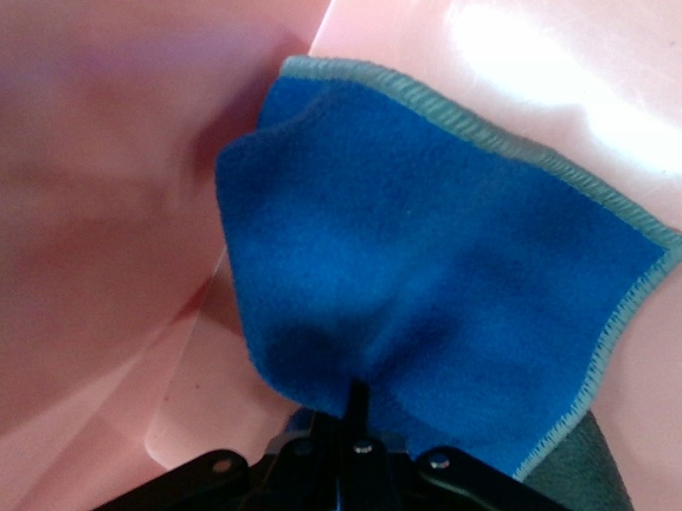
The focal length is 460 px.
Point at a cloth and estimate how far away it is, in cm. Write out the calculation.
Location: (432, 277)
Edges: (222, 153), (600, 384)
Span in pixels = √((600 - 222)² + (384 - 153)²) = 443 px
Actual span ≈ 13.8 cm
Depth = focal length × actual span / span in pixels = 460 × 13.8 / 443 = 14.3 cm
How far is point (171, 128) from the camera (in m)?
0.120
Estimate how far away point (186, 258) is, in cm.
16.3
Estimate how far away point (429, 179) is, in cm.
14.4
